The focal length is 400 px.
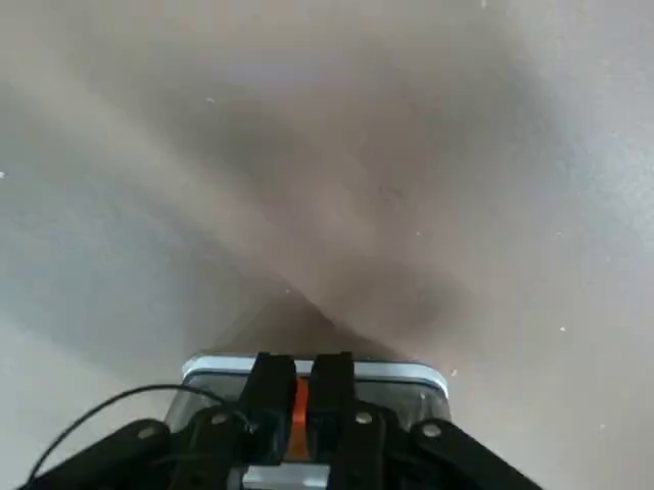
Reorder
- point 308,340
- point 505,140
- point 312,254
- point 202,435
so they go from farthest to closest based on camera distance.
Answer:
point 308,340
point 312,254
point 505,140
point 202,435

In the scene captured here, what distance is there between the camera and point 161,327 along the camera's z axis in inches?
7.28

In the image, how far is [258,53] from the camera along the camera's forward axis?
0.367 ft

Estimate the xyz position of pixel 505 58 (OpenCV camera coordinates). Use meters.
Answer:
(0.048, -0.052, 0.107)

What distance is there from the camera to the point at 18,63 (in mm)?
119

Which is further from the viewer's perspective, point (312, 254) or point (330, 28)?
point (312, 254)

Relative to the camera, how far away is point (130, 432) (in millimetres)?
95

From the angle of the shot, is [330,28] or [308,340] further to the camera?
[308,340]

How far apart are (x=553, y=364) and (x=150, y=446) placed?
166 millimetres

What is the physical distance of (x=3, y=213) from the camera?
15.4cm

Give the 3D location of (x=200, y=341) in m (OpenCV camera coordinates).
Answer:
(-0.062, 0.044, 0.188)

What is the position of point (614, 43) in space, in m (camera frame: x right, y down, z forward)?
(0.074, -0.054, 0.103)

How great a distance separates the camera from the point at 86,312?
184 mm

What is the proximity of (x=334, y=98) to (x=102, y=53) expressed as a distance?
0.070 meters

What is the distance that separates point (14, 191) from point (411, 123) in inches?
5.77

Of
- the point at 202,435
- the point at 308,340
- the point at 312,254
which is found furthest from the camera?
the point at 308,340

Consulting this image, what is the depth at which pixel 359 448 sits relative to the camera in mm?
88

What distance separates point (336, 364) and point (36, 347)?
0.561 feet

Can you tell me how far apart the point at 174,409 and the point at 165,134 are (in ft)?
0.406

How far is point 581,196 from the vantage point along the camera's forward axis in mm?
128

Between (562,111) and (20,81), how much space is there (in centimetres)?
16.4

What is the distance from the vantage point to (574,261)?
0.143m

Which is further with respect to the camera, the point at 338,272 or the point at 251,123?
the point at 338,272
